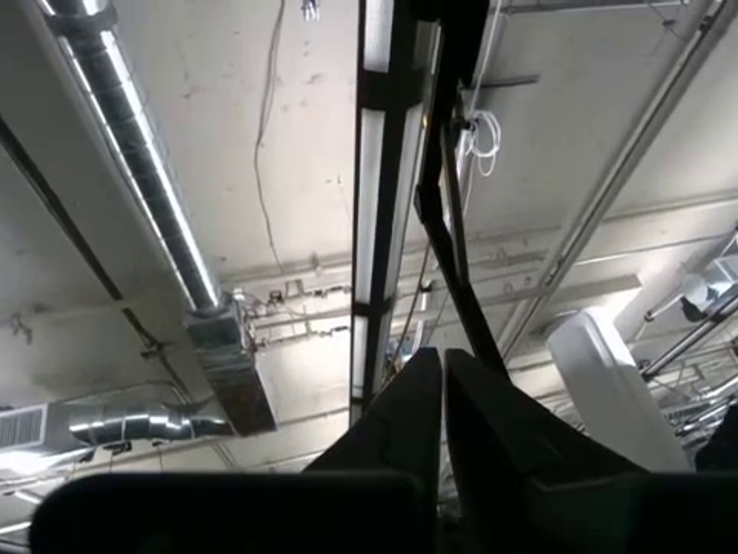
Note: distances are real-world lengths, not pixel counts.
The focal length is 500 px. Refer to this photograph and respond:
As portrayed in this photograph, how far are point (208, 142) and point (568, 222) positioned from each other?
7.316ft

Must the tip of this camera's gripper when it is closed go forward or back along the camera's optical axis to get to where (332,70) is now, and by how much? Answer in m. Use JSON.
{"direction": "forward", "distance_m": 1.928}

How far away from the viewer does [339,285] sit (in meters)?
3.14

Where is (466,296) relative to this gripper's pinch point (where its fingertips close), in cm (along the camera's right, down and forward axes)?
(15.9, 1.4, 77.8)

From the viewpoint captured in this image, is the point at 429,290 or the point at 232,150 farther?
the point at 429,290

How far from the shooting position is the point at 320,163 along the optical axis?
241.1cm

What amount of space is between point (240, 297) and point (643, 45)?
251.0 cm

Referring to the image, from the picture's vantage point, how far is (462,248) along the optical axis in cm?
93.2

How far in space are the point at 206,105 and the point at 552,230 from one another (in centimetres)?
228.2

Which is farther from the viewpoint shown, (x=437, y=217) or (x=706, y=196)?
(x=706, y=196)

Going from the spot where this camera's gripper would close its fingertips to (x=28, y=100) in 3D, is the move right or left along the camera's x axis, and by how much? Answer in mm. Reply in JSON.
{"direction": "left", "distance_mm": 1299}

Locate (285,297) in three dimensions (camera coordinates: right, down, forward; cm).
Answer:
(-51.3, 12.9, 311.6)

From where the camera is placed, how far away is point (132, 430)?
340.9 centimetres

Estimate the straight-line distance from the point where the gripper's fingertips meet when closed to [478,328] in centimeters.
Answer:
76.2

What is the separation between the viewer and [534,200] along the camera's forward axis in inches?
119.10

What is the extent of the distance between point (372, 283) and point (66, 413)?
2.48 m

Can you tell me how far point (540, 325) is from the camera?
4099 mm

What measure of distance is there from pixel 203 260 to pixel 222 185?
37.7cm

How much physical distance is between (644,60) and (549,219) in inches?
42.99

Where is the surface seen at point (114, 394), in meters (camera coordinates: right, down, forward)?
(-1.776, 0.824, 3.565)

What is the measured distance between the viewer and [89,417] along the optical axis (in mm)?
3370

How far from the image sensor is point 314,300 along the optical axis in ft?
10.53

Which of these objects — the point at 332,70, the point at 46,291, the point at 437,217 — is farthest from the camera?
the point at 46,291

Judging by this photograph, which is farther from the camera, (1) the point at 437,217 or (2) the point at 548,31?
(2) the point at 548,31

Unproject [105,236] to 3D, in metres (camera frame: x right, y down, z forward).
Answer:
(-1.320, -0.204, 2.569)

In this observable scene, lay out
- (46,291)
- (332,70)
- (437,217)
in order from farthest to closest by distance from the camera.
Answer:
(46,291) → (332,70) → (437,217)

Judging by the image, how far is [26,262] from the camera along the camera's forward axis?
103.22 inches
